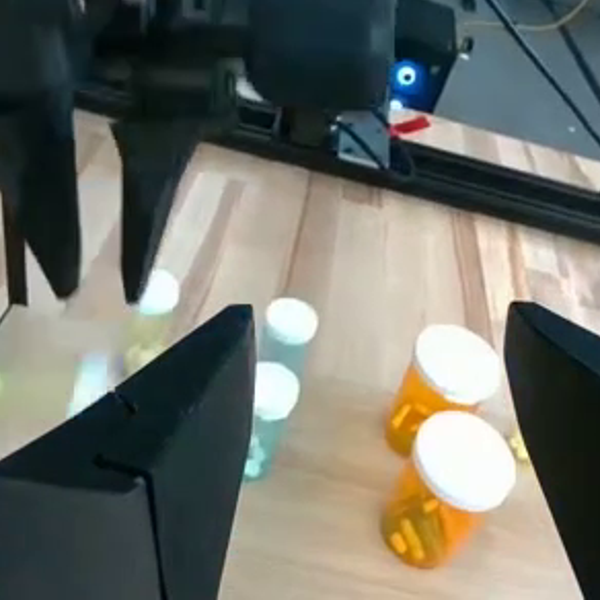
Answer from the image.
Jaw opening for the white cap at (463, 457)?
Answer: 0.045 metres
